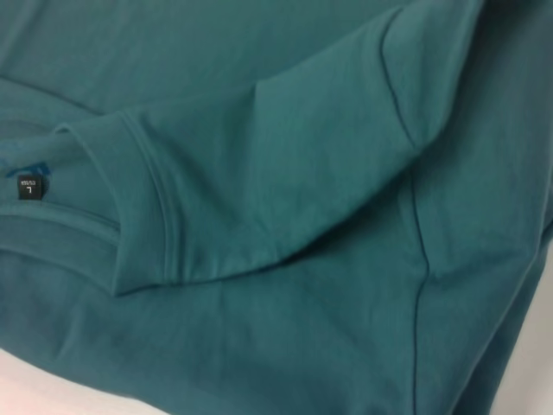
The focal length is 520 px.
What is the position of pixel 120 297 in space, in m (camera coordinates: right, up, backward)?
(-0.076, -0.042, -0.250)

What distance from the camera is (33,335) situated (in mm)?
252

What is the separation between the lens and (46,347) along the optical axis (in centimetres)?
24.7

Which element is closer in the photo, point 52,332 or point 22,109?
point 52,332

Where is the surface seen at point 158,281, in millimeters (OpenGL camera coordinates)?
(-58, -34, -246)

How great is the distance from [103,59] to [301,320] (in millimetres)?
216

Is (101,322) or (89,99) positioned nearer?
(101,322)

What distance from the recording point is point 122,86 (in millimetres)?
316

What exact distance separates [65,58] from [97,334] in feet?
0.62

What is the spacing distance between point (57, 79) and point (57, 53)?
0.02 metres

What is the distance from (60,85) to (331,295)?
0.731 ft

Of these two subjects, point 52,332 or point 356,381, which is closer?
point 356,381

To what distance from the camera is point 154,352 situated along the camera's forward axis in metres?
0.23

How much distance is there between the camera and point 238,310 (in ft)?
0.76

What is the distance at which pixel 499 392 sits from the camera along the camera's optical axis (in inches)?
7.56

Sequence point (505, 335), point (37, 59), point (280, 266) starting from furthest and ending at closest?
point (37, 59)
point (280, 266)
point (505, 335)

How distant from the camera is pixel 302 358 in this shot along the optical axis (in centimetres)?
21.2

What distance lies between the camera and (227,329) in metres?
0.23

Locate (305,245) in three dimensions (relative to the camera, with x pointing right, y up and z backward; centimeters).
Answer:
(1.1, -1.7, -23.5)

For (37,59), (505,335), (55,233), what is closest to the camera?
(505,335)

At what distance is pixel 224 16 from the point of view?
0.32m

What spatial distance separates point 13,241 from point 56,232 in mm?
26

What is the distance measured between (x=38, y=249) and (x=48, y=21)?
17.5 centimetres
